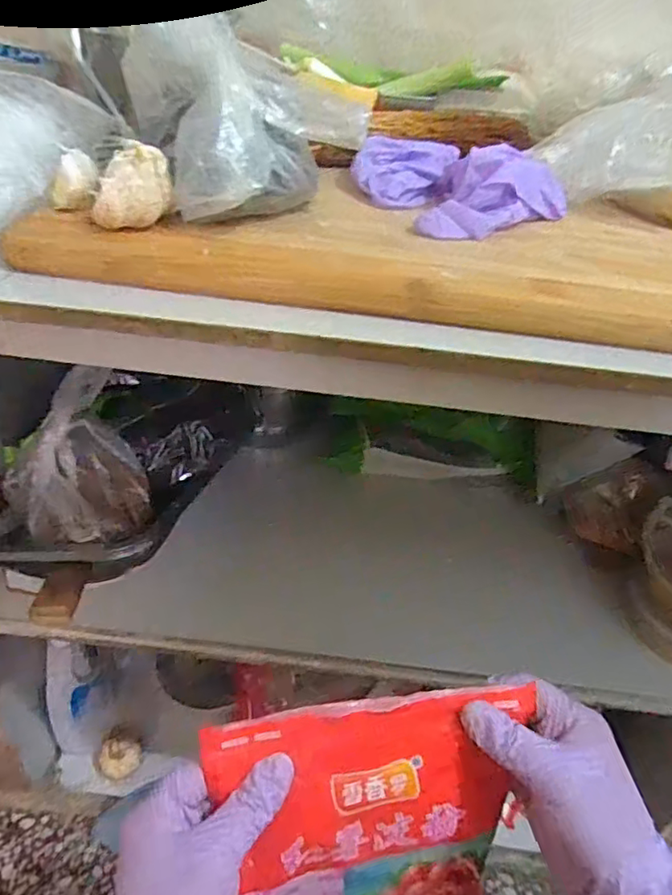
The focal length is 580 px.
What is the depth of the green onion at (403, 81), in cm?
58.7
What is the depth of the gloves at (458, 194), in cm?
40.0
